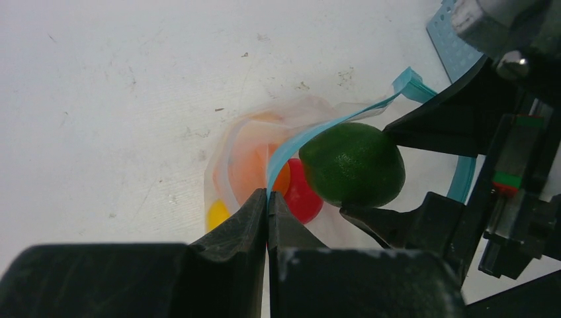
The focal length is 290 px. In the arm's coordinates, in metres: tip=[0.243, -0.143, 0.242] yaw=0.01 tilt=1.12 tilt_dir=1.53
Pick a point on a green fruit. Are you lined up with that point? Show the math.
Green fruit: pixel (351, 159)
Spot straight below the gripper: (257, 216)
Gap right in the picture ~ 0.058 m
Gap up in the picture ~ 0.030 m
Picture right, in the arm's axes = (cos(yaw), sin(yaw)) = (cos(0.01), sin(0.01)) = (1.000, 0.010)
Picture up, in the arm's axes = (-sin(yaw), cos(yaw)) = (-0.010, 1.000)
Move = gap right * picture right + gap up * picture up = 0.058 * (1.000, 0.010) + 0.030 * (-0.010, 1.000) = (0.058, 0.031) m
Goal = tip + move = (0.243, -0.143) + (0.058, 0.031) = (0.301, -0.112) m
Length of the move = sqrt(0.058**2 + 0.031**2) = 0.066 m
Lined up (within 0.02 m)? 0.066 >= 0.02, so no
